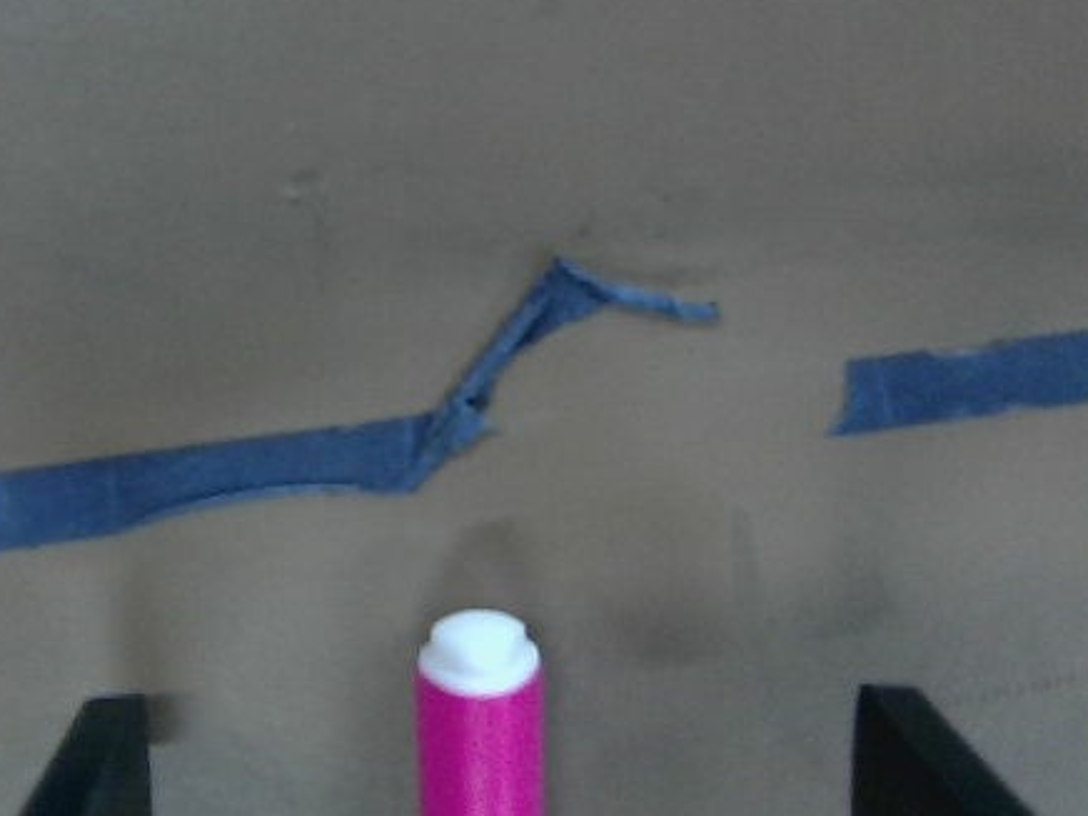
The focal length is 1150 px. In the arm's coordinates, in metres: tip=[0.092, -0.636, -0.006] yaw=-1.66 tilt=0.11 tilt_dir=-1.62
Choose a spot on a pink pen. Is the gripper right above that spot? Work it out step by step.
Pink pen: pixel (480, 762)
Going straight down, the gripper lands at: (496, 727)
Offset right in the image ≈ -0.005 m
Offset up in the image ≈ 0.004 m
Image right, in the arm's axes = (cos(yaw), sin(yaw)) = (cos(-1.66), sin(-1.66)) = (-0.089, -0.996)
Image up, in the arm's axes = (-sin(yaw), cos(yaw)) = (0.996, -0.089)
Move = offset right × image right + offset up × image up = -0.005 × (-0.089, -0.996) + 0.004 × (0.996, -0.089) = (0.004, 0.005) m
New position = tip + move = (0.092, -0.636) + (0.004, 0.005) = (0.096, -0.631) m
Distance to move = √(0.004² + 0.005²) = 0.006 m
Lined up (within 0.02 m)? 0.006 < 0.02, so yes
